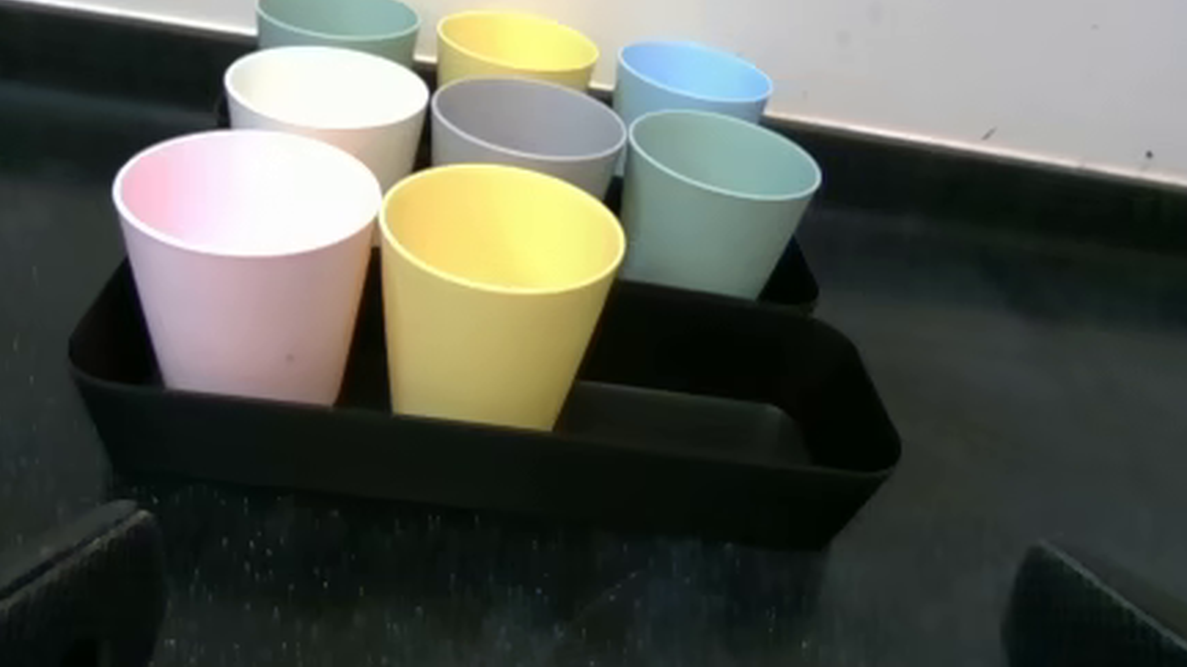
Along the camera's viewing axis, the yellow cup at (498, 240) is 12.0 in out.
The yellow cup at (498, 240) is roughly 2.5 in across.
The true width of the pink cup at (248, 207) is 2.6 in.
